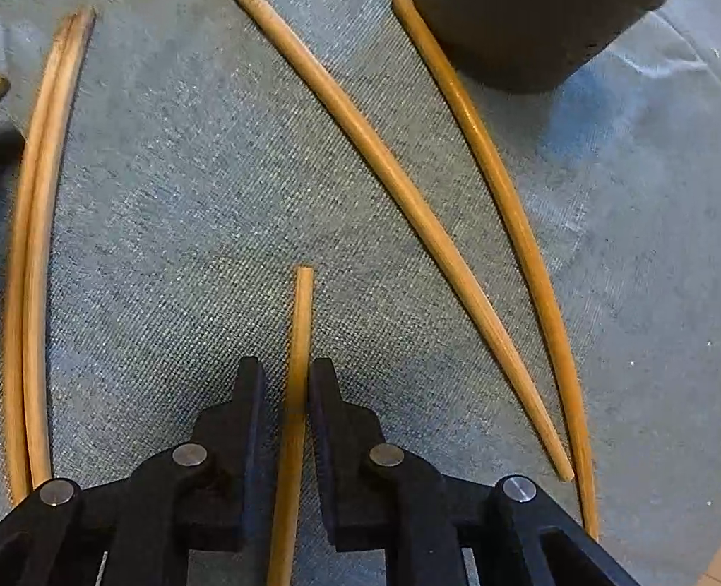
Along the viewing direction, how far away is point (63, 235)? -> It's 102 millimetres away.
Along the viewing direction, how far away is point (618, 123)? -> It's 140 millimetres away.
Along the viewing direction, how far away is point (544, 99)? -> It's 133 millimetres away.
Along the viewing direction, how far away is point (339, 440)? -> It's 87 millimetres away.
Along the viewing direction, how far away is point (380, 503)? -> It's 74 millimetres away.
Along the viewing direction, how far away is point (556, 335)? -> It's 125 millimetres away.
